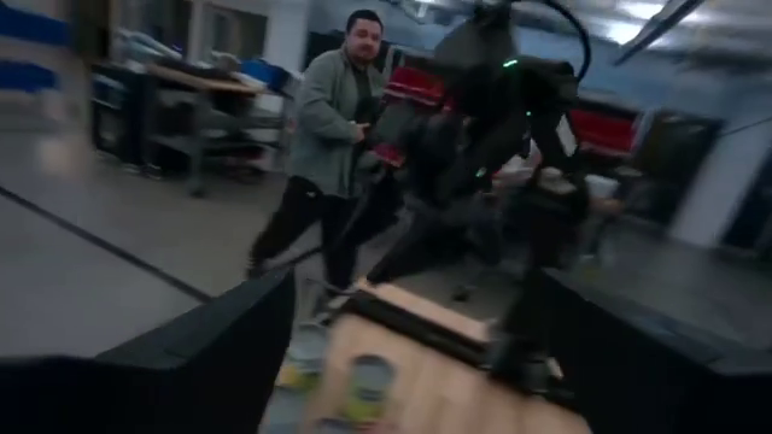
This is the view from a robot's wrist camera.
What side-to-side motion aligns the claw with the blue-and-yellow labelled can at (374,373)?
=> left: 30 millimeters
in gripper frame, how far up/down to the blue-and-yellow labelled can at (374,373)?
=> down: 312 millimeters
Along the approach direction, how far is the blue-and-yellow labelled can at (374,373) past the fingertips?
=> 322 millimeters
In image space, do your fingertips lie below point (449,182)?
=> yes
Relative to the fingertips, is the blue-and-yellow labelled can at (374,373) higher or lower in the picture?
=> lower
